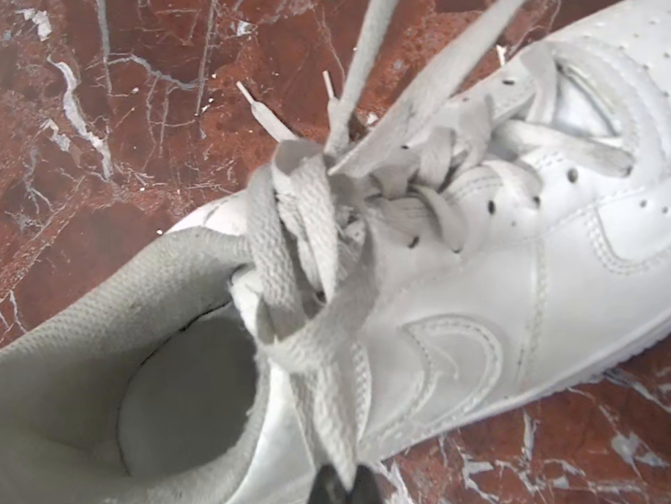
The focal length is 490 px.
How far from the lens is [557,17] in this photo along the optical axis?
22.3cm

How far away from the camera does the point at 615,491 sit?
175 millimetres

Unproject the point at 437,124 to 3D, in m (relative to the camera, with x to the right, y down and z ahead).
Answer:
(0.027, -0.032, 0.130)

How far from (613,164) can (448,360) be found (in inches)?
2.66

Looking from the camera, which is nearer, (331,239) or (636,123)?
(331,239)

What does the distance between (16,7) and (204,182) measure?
0.857 feet

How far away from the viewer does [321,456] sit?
3.67 inches

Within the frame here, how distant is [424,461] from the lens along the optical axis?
0.197 meters

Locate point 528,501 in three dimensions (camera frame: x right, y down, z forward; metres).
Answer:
(0.068, 0.081, 0.183)

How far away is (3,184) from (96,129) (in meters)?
0.077

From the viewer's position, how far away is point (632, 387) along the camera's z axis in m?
0.180

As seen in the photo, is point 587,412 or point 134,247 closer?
point 587,412

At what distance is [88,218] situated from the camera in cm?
29.2

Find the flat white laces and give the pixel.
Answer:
[309,249]

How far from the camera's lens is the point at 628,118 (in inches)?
5.37

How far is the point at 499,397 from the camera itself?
154mm

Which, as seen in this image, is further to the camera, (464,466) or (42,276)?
(42,276)

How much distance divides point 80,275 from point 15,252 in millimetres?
58
